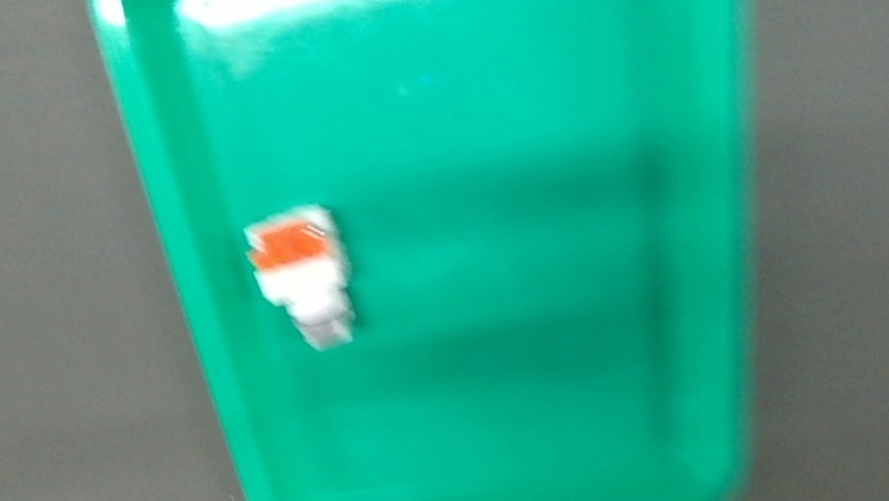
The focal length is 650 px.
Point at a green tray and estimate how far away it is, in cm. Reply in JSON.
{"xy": [504, 87], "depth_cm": 29.9}
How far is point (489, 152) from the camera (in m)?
0.309
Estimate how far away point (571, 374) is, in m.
0.351
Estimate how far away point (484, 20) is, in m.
0.289
